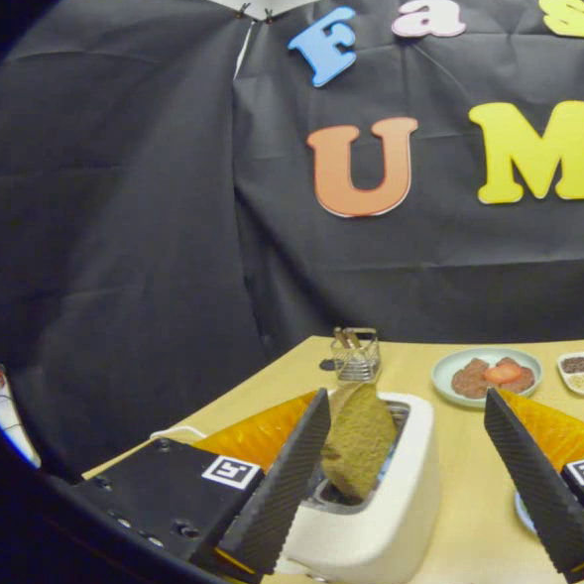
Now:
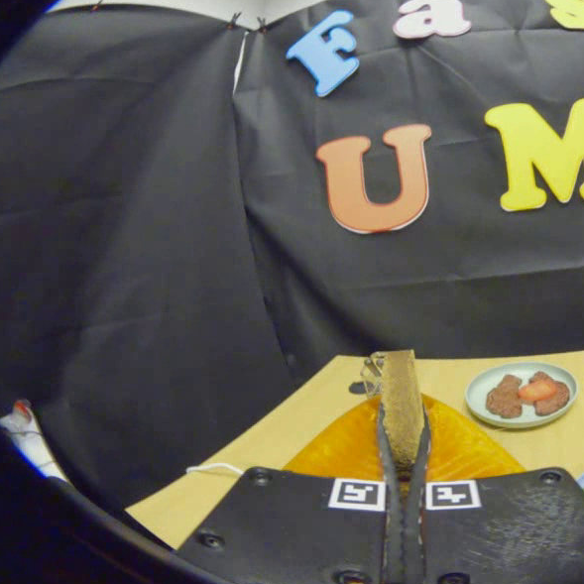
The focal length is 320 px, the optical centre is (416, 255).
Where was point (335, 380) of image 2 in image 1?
[307, 357]
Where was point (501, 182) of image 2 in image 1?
[480, 176]
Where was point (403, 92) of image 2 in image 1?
[394, 87]
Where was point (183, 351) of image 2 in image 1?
[162, 321]
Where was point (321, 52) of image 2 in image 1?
[321, 44]
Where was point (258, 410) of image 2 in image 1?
[229, 388]
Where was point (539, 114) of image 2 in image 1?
[522, 114]
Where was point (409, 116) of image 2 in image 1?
[399, 109]
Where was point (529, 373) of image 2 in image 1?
[496, 358]
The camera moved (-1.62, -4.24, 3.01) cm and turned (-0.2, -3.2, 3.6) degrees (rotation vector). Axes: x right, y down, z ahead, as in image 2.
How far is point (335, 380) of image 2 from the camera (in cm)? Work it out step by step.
Same point in image 1: (307, 357)
Lens distortion: too large to triangulate
Estimated depth ≈ 63.5 cm
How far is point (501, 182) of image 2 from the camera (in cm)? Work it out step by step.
Same point in image 1: (480, 176)
Lens distortion: too large to triangulate
Estimated depth ≈ 74.0 cm
